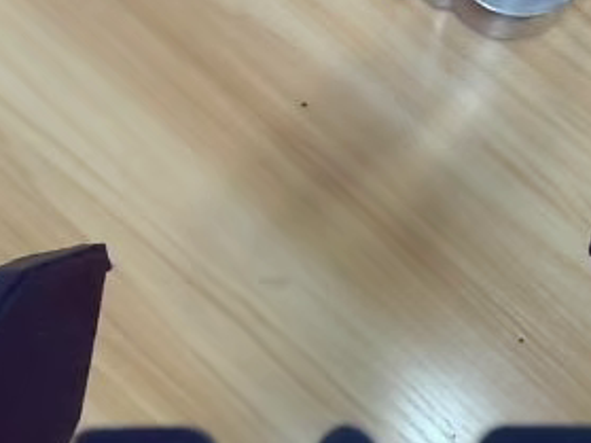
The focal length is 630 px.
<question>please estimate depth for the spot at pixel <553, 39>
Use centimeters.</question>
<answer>31.8</answer>
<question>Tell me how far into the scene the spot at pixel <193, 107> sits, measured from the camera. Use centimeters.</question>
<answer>33.5</answer>
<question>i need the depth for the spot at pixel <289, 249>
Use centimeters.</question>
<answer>31.7</answer>
